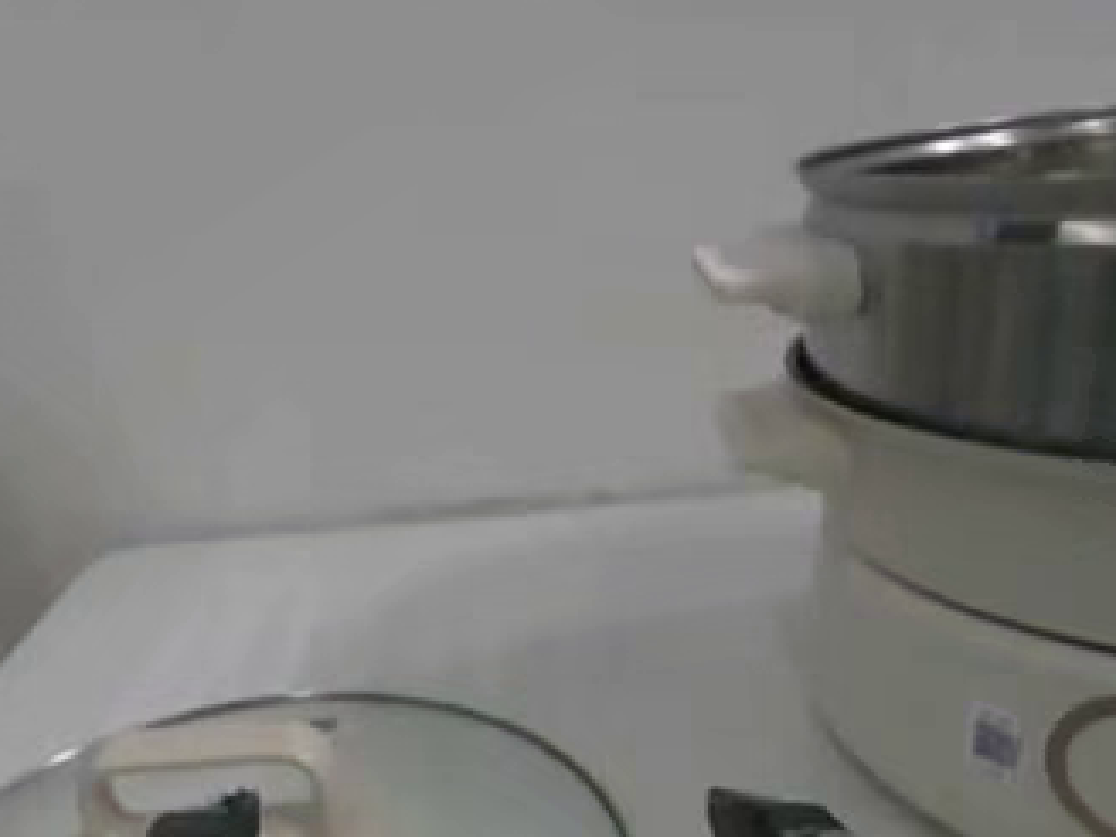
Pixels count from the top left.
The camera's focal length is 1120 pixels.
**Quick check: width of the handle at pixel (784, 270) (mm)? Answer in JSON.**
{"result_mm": 52}

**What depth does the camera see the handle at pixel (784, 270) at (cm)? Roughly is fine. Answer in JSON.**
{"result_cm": 36}

